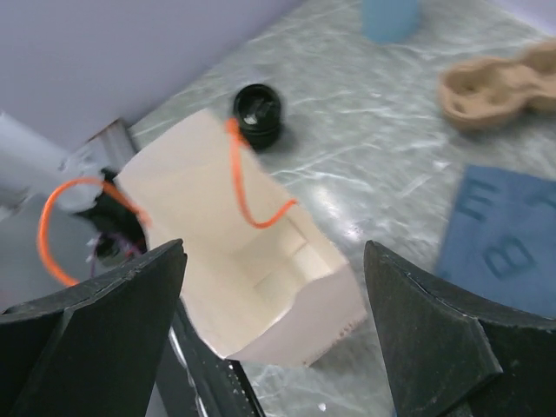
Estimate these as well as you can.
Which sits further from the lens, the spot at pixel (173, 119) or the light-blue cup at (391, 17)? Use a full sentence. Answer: Of the light-blue cup at (391, 17) and the spot at pixel (173, 119), the one farther from the camera is the spot at pixel (173, 119).
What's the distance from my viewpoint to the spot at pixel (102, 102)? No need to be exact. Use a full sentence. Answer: The distance between the lens and the spot at pixel (102, 102) is 736 millimetres.
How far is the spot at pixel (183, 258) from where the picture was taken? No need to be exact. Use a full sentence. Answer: The spot at pixel (183, 258) is at a depth of 150 millimetres.
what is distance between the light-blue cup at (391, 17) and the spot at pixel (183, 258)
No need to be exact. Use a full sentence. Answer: A string stretched from the light-blue cup at (391, 17) to the spot at pixel (183, 258) would measure 628 millimetres.
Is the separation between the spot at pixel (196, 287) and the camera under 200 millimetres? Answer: No
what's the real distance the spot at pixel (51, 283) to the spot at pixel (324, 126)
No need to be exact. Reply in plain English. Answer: Straight-line distance, the spot at pixel (51, 283) to the spot at pixel (324, 126): 602 millimetres.
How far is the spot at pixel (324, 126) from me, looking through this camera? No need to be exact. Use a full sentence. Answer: From the lens, the spot at pixel (324, 126) is about 617 millimetres away.
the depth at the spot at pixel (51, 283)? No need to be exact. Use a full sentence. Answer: The camera is separated from the spot at pixel (51, 283) by 655 millimetres.
